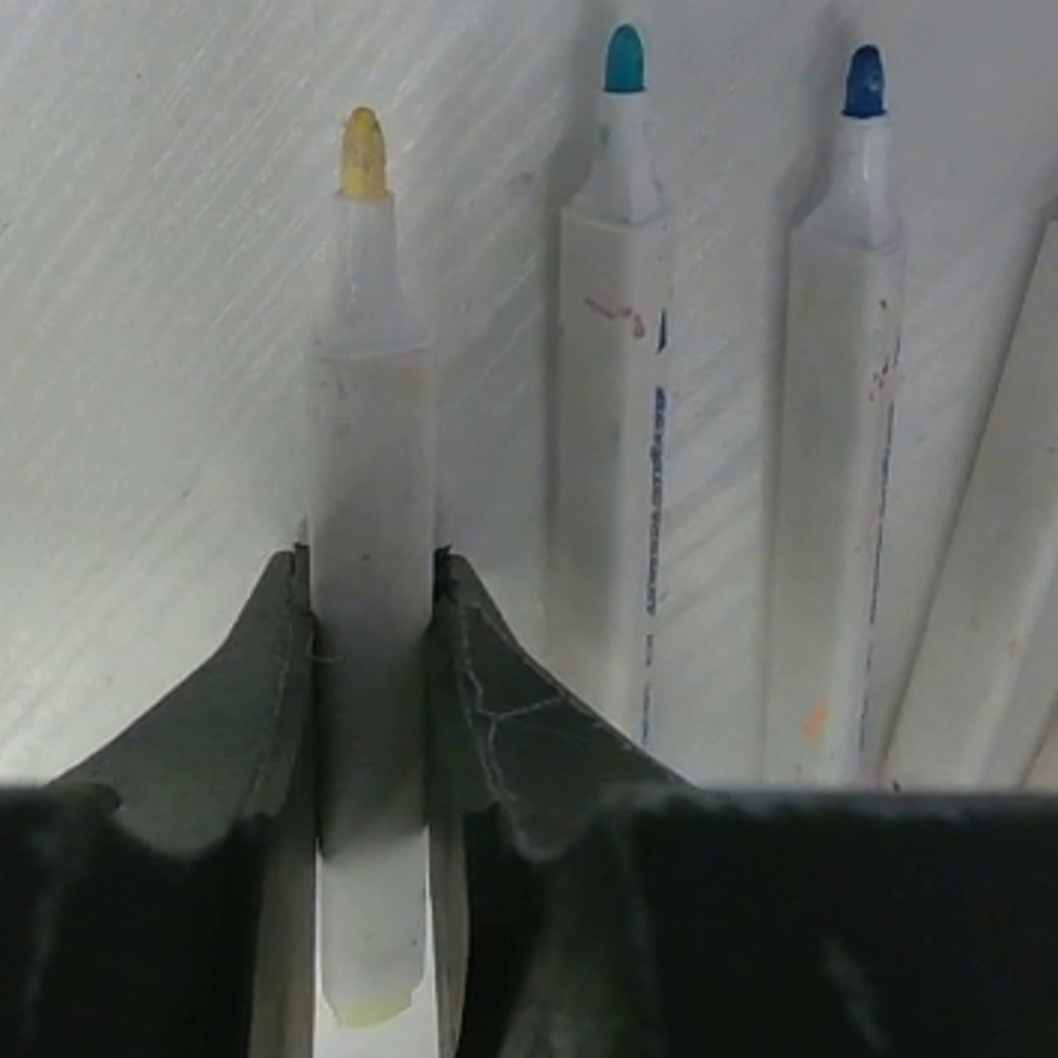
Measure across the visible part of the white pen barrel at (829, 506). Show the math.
Physical span ≈ 1.3 cm
Opposite edges: (777, 504), (884, 510)
Span in the image = √((884 − 777)² + (510 − 504)²) = 107 px
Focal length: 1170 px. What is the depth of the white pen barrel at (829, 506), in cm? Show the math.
Distance from the camera = focal length × physical span ÷ span in the image = 1170 × 1.3 ÷ 107 = 14.2 cm
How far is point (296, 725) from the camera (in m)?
0.091
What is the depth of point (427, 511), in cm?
12.8
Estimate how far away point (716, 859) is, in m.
0.034
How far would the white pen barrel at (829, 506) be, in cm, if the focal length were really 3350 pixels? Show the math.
Distance from the camera = focal length × physical span ÷ span in the image = 3350 × 1.3 ÷ 107 = 40.7 cm
